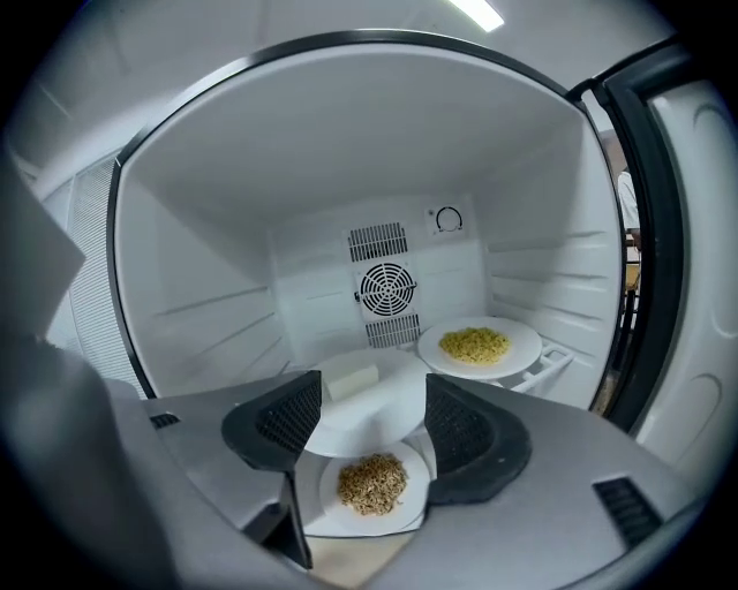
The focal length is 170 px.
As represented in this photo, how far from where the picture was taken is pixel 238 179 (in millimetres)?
111

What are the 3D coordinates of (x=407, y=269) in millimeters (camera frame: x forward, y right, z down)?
(259, 56, -33)

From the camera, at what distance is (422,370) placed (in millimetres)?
169

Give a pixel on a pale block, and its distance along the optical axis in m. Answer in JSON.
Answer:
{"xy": [352, 382], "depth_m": 0.155}

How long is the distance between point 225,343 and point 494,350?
27.7 cm

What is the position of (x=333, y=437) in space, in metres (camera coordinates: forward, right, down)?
(0.112, -0.029, 0.115)

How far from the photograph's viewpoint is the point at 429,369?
0.556ft

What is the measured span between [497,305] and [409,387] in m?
0.20

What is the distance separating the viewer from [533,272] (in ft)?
0.55

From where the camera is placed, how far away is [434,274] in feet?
0.86

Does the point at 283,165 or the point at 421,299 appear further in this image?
the point at 421,299

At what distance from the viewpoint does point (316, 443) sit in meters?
0.11

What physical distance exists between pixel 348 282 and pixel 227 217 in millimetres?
179

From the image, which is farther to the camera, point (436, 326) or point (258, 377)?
point (436, 326)

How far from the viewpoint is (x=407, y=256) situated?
0.26m

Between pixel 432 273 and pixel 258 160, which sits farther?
pixel 432 273

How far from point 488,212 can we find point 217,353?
14.72 inches

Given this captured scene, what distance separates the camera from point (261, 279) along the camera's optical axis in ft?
0.73
